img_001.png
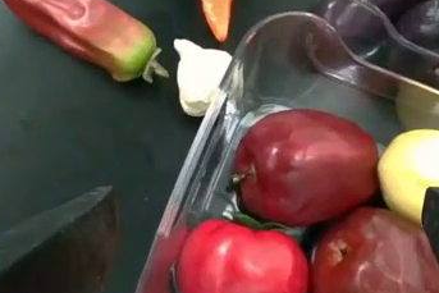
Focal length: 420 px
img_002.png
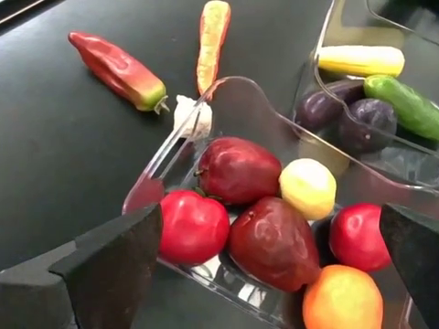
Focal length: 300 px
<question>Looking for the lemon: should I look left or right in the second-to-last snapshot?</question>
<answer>right</answer>
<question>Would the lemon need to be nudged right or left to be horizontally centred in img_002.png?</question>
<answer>left</answer>
